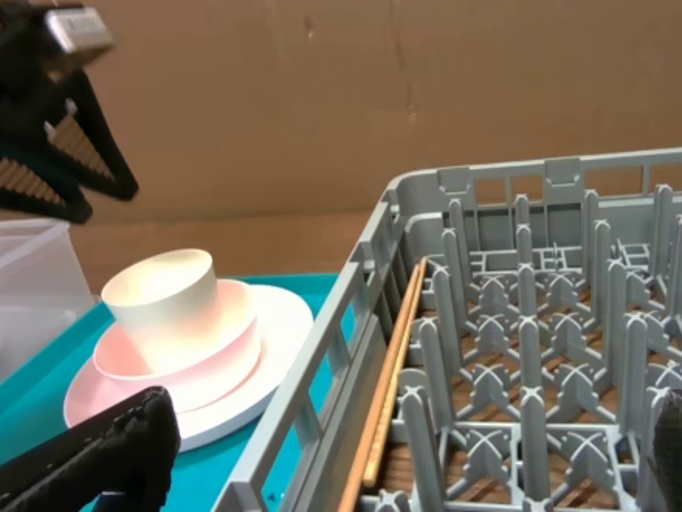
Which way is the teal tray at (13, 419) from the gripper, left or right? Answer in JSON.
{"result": "left"}

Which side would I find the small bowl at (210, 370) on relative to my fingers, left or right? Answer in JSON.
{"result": "left"}

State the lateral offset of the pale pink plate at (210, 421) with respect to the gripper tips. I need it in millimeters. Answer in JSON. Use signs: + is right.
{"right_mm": -136}

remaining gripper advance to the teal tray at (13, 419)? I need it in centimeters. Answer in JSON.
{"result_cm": 21.6}

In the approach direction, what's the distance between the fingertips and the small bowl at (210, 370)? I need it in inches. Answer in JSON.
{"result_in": 7.8}

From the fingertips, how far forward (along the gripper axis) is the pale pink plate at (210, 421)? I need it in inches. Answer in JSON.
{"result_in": 6.9}

